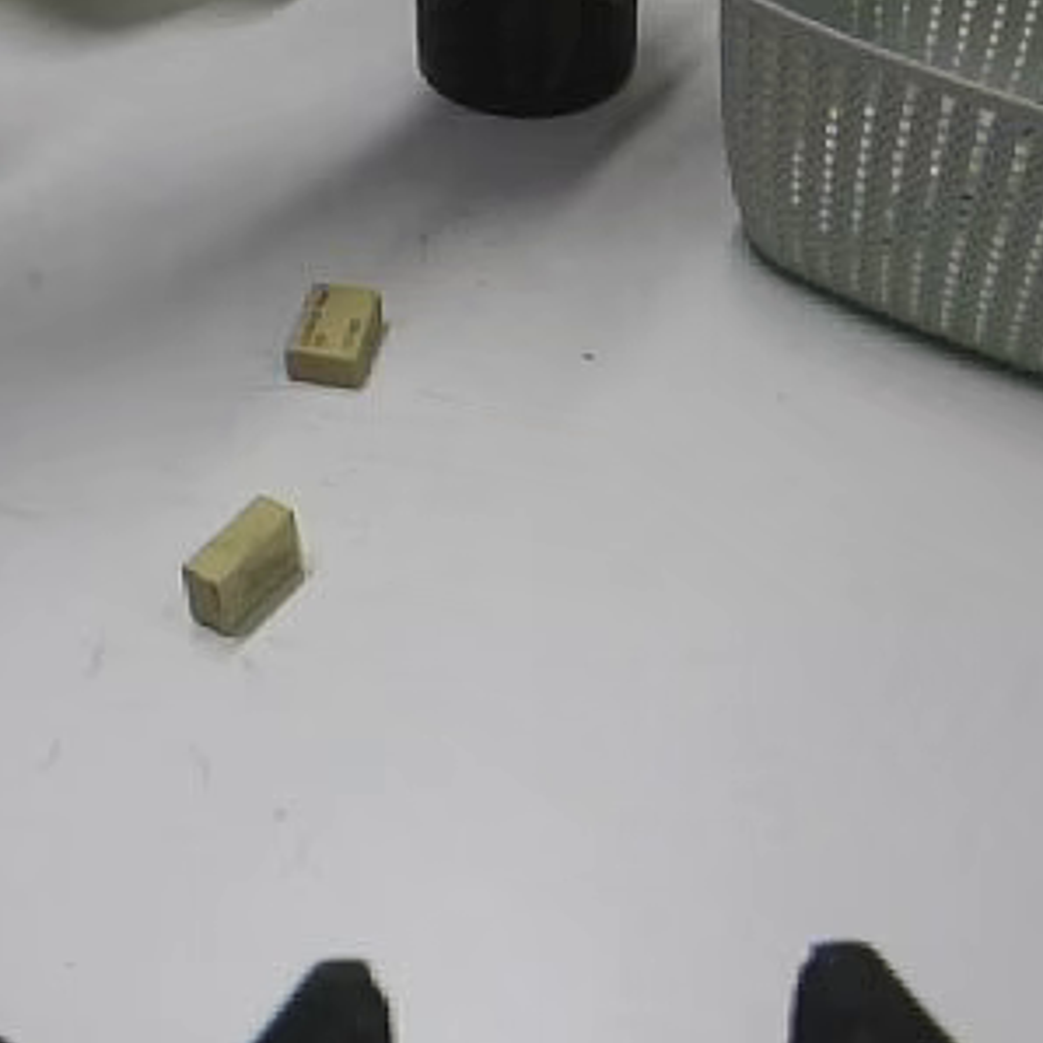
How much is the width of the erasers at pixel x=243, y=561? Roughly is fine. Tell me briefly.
The width of the erasers at pixel x=243, y=561 is 4 cm.
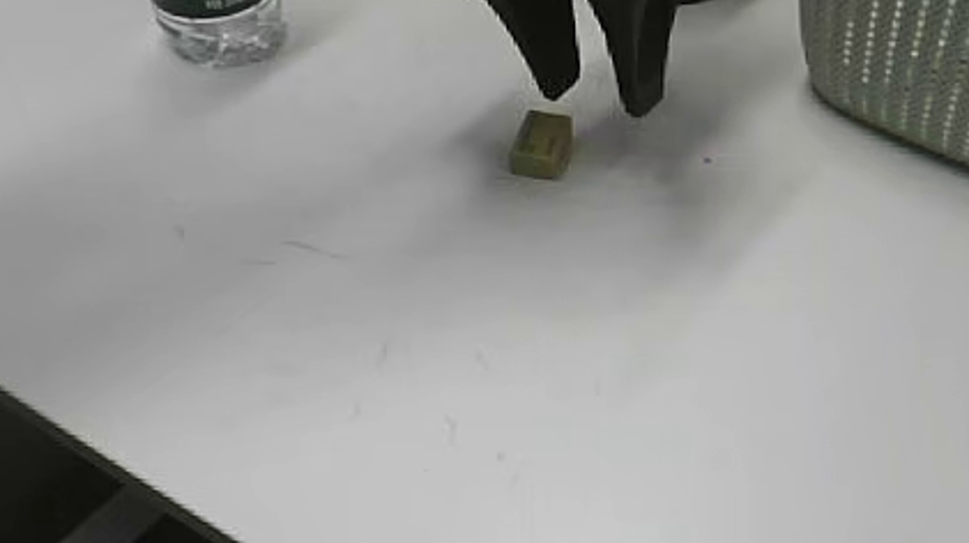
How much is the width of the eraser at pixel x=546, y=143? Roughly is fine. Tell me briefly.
The width of the eraser at pixel x=546, y=143 is 3 cm.
